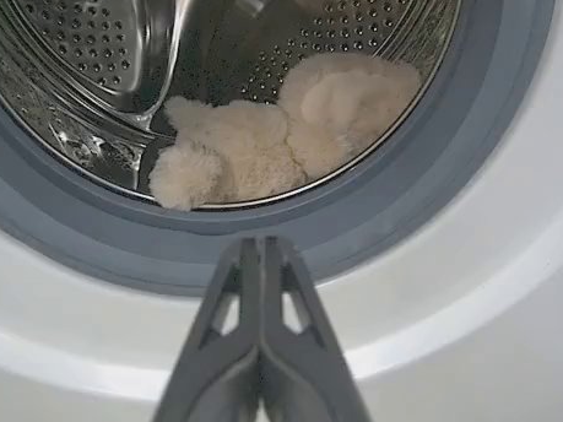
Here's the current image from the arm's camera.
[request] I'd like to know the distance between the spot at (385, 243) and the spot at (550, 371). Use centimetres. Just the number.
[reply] 16.8
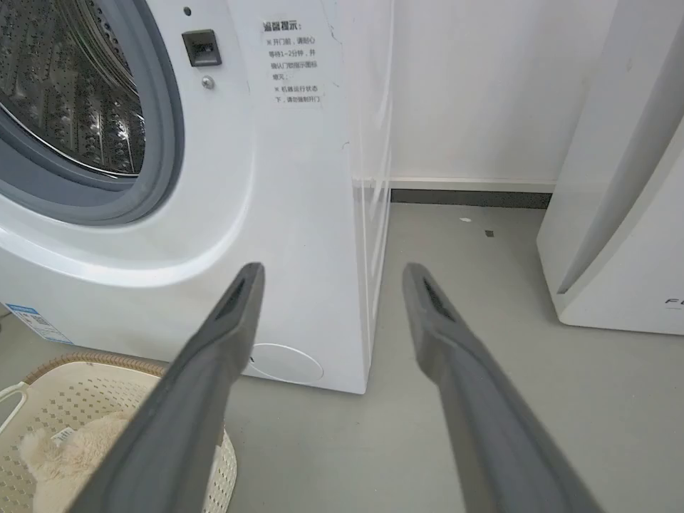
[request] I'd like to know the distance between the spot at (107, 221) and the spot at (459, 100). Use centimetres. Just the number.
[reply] 64.2
